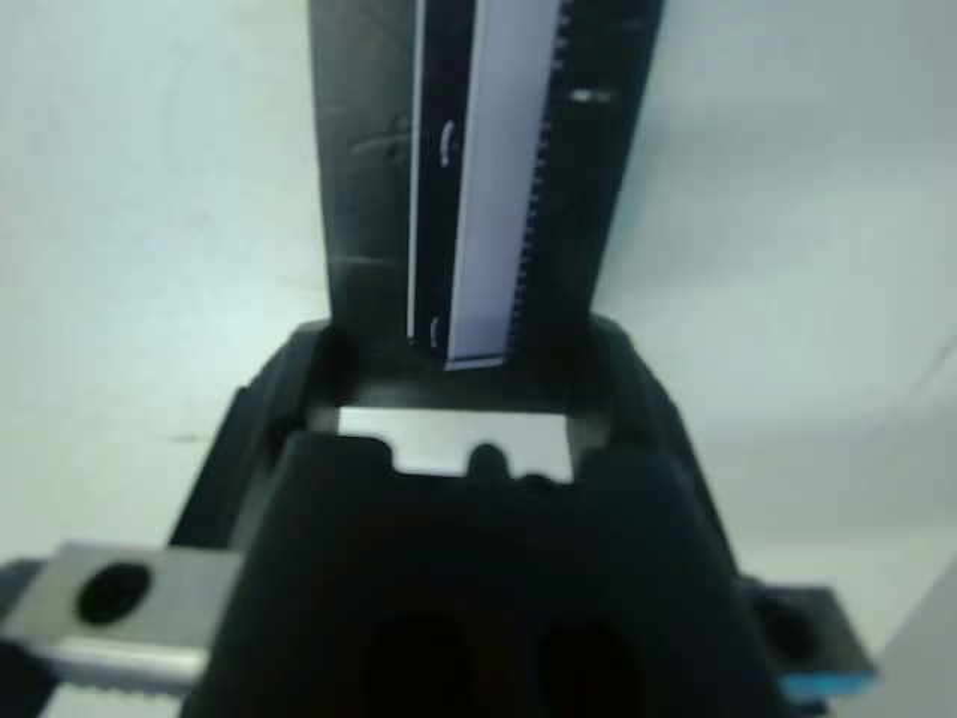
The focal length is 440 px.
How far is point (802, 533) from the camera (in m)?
0.177
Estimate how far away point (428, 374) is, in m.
0.101
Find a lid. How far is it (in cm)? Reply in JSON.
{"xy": [479, 181], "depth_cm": 7.9}
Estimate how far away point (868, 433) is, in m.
0.151
